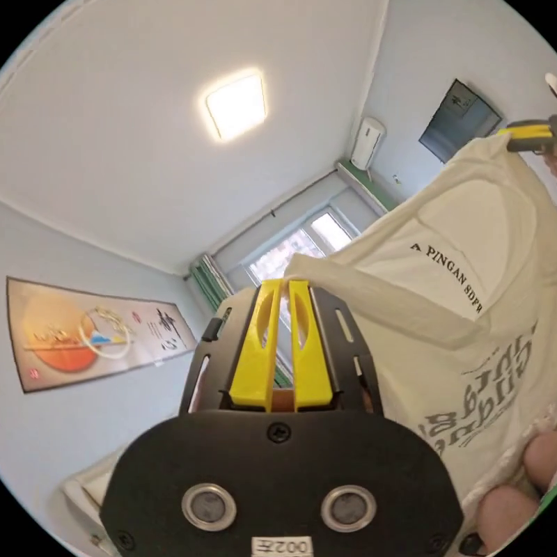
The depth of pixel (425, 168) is 1.96 metres.
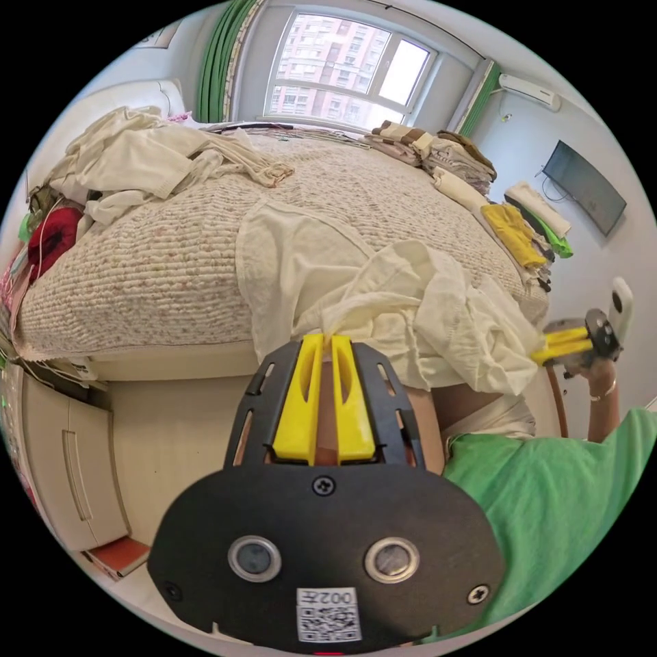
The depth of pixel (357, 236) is 0.28 metres.
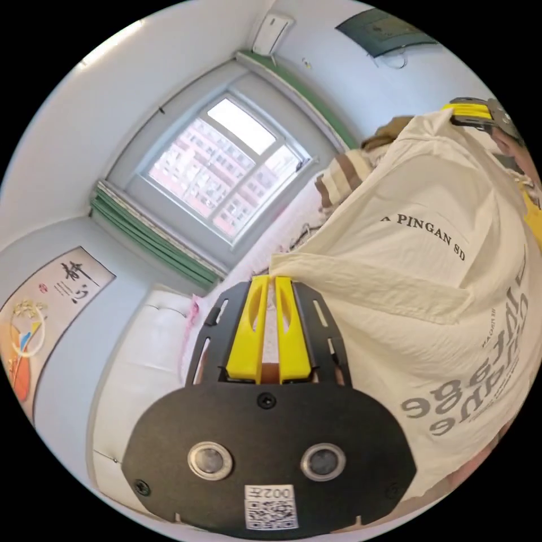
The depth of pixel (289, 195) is 2.28 metres.
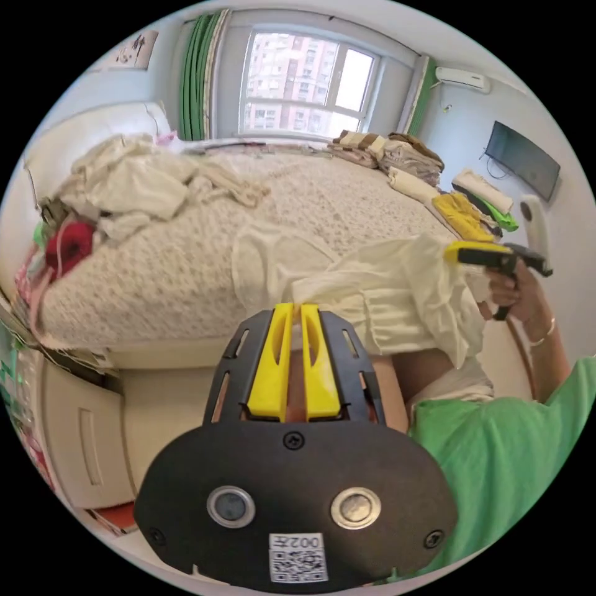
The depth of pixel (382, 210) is 0.49 metres.
